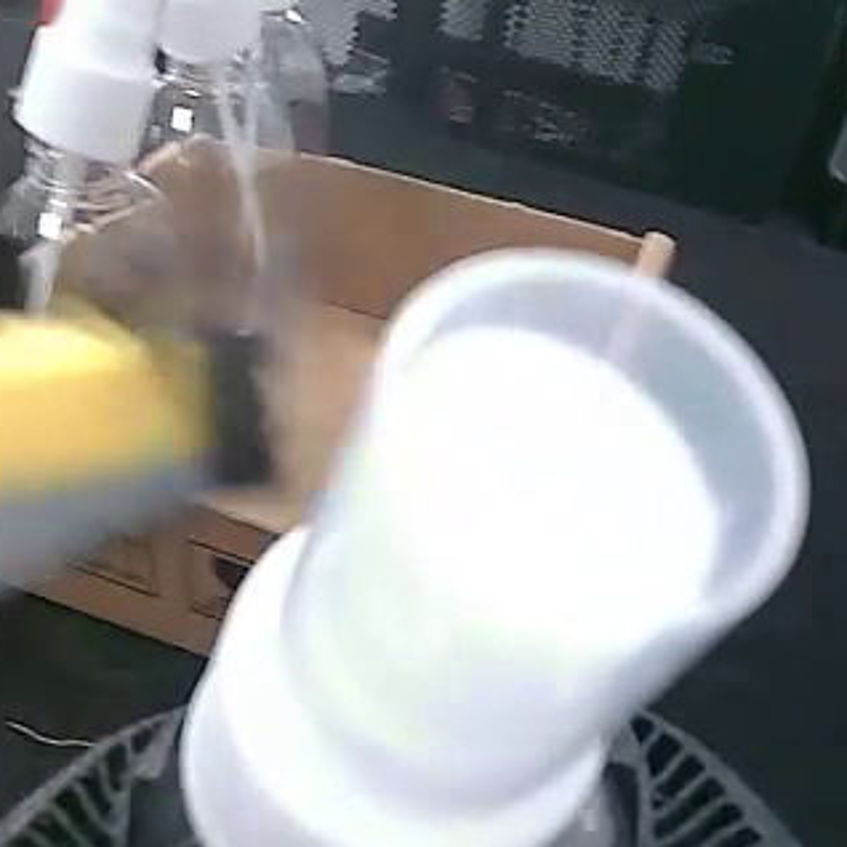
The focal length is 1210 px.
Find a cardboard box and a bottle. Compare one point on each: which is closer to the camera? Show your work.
Cardboard box: pixel (376, 233), depth ≈ 36.2 cm
Bottle: pixel (86, 91), depth ≈ 21.7 cm
Compare the depths: 21.7 < 36.2
Closer: bottle
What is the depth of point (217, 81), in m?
0.270
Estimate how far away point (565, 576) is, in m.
0.073
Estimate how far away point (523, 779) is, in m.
0.087
